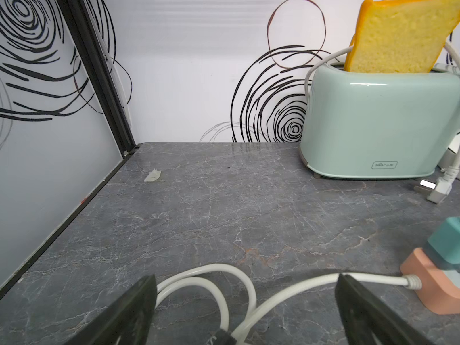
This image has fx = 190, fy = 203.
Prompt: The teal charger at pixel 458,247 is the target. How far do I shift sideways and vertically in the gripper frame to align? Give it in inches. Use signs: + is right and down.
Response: 7.5, 1.7

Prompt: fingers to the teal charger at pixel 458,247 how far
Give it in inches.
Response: 8.1

